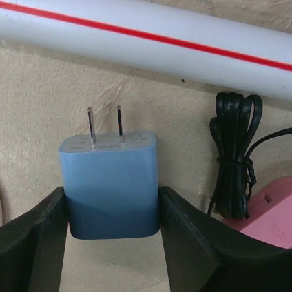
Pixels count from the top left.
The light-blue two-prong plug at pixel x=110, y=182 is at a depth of 0.123 m.
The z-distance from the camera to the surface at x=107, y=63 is 0.134 m.
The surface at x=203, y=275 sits 0.073 m from the camera.
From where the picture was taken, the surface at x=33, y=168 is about 0.149 m away.
